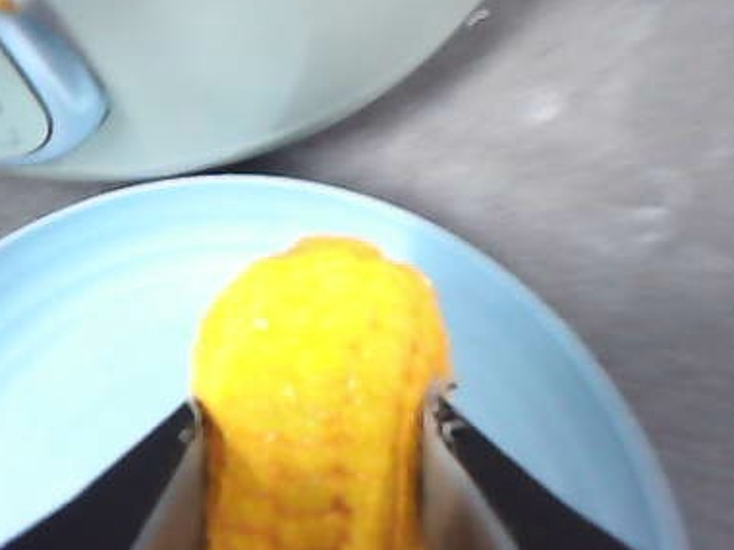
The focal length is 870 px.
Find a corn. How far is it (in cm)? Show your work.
Pixel: (323, 348)
Opposite edges: (207, 476), (417, 484)
Size in the image = √((417 − 207)² + (484 − 476)²) = 210 px
Actual size ≈ 2.9 cm
Depth = focal length × actual size ÷ size in the image = 870 × 2.9 ÷ 210 = 12.0 cm
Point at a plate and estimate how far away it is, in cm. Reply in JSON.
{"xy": [39, 361], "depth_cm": 22.1}
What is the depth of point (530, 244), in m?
0.236
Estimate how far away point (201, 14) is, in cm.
16.3
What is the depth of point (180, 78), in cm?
17.8
